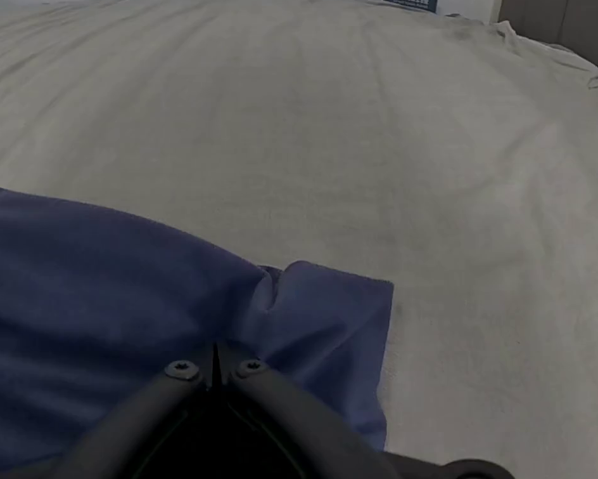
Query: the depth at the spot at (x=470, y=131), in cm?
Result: Around 29 centimeters.
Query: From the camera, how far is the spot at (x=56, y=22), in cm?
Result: Around 47 centimeters.
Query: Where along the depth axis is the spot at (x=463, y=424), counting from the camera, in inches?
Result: Around 5 inches.
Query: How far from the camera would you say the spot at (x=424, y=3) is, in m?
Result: Around 0.92 meters.
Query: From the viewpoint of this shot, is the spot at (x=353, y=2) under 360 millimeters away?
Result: No.
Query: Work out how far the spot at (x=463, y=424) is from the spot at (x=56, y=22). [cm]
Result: Around 77 centimeters.
